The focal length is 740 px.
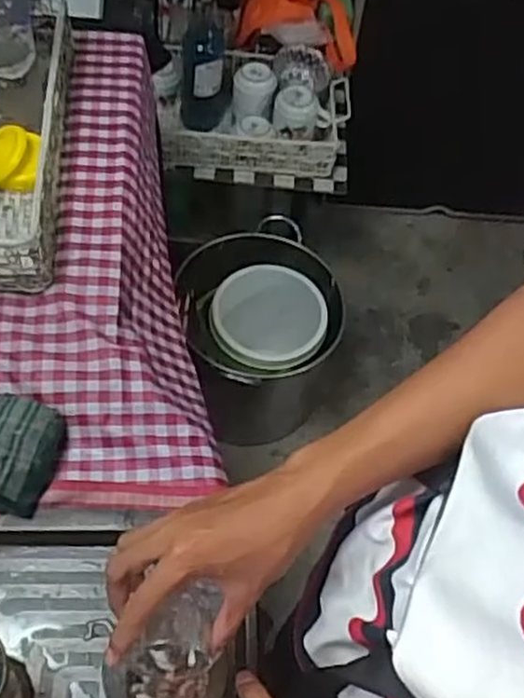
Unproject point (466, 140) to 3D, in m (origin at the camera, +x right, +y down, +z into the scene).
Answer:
(0.496, -0.506, 1.845)

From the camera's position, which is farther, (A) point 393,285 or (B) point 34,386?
(A) point 393,285

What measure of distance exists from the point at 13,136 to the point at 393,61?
3.413 ft

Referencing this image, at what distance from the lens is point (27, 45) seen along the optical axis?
32.35 inches

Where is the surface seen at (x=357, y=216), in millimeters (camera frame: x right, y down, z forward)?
(249, -345, 1967)

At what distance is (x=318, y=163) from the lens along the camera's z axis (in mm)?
1444

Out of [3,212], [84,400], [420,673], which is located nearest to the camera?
[420,673]

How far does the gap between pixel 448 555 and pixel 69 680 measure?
1.396 ft

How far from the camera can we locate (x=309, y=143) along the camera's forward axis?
1423 mm

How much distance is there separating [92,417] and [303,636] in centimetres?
33.2

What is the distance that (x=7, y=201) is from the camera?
33.76 inches

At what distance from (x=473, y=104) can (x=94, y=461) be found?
4.582 feet

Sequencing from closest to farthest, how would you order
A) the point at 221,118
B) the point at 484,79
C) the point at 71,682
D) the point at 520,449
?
the point at 520,449 → the point at 71,682 → the point at 221,118 → the point at 484,79

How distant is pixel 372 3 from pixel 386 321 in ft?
2.260

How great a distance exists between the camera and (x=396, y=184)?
1.937m

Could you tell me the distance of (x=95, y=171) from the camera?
90.2 cm

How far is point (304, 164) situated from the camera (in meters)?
1.432

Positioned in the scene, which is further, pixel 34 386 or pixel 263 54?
pixel 263 54

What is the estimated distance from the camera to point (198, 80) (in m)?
1.369

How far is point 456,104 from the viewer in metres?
1.759

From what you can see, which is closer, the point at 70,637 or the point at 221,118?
the point at 70,637

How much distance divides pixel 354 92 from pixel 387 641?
148.0cm

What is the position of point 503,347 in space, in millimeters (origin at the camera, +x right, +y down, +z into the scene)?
(144, -1, 448)
